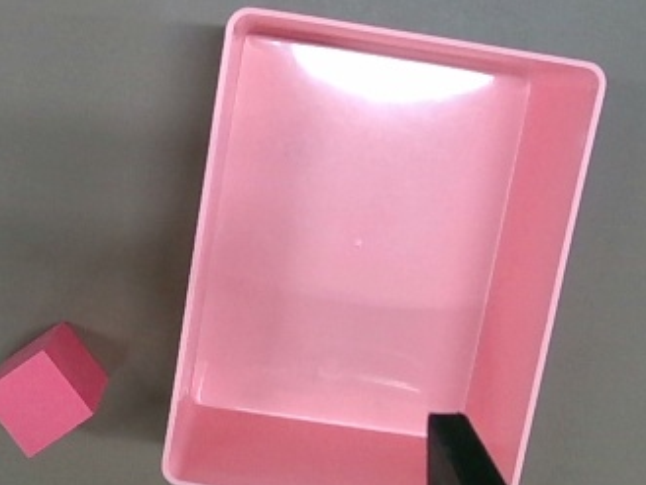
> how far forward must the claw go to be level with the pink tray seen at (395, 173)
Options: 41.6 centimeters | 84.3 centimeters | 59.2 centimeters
41.6 centimeters
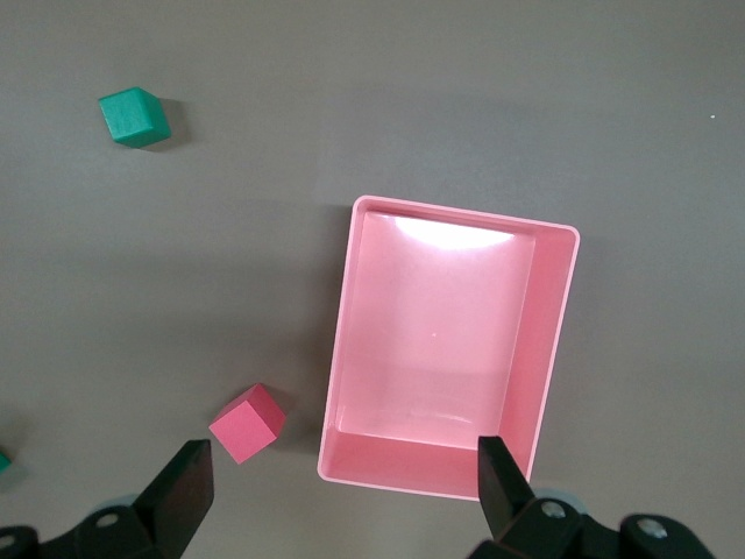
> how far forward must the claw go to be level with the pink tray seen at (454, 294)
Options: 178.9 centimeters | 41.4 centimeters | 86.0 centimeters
41.4 centimeters
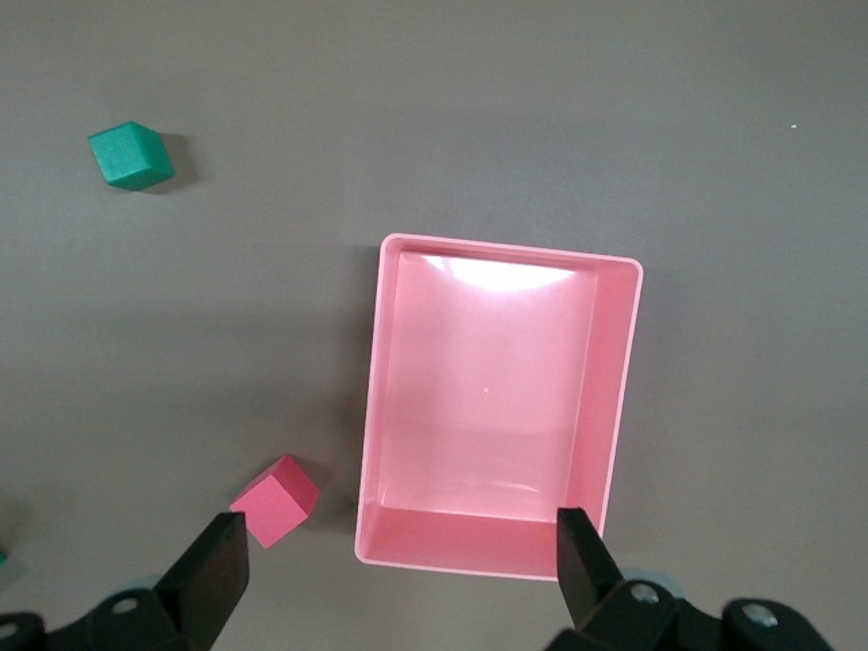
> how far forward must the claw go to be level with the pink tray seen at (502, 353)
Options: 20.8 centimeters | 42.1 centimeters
42.1 centimeters
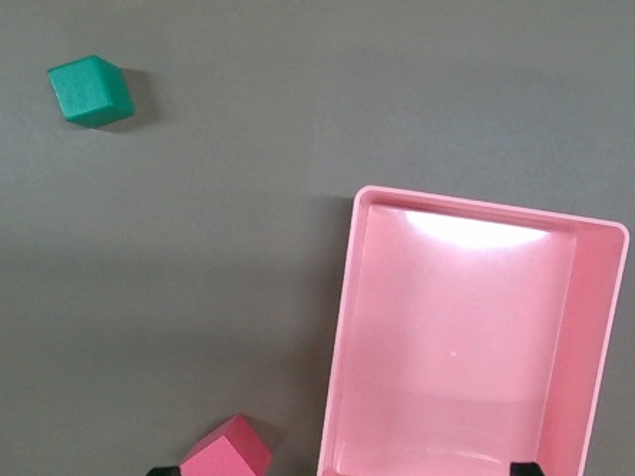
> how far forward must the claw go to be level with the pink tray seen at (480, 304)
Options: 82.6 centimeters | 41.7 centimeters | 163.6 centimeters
41.7 centimeters
